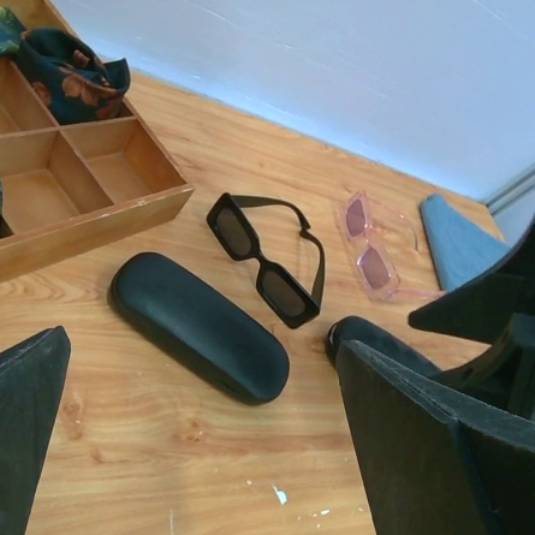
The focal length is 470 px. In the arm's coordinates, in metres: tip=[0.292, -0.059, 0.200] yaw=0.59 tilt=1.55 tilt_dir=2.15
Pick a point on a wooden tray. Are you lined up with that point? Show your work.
Wooden tray: pixel (87, 185)
Going straight down, the gripper lands at: (57, 490)
Gap right in the picture ≈ -0.033 m (measured parallel to the ground, though from here the point appears right of the landing spot)
Gap up in the picture ≈ 0.222 m
Picture right, in the arm's axes = (cos(yaw), sin(yaw)) = (cos(0.59), sin(0.59)) = (0.831, 0.556)
Picture up, in the arm's axes = (-sin(yaw), cos(yaw)) = (-0.556, 0.831)
Move = gap right * picture right + gap up * picture up = -0.033 * (0.831, 0.556) + 0.222 * (-0.556, 0.831) = (-0.151, 0.166) m
Goal = tip + move = (0.292, -0.059) + (-0.151, 0.166) = (0.141, 0.107) m
Length of the move = sqrt((-0.151)^2 + 0.166^2) = 0.224 m
Lined up (within 0.02 m)? 0.224 >= 0.02, so no
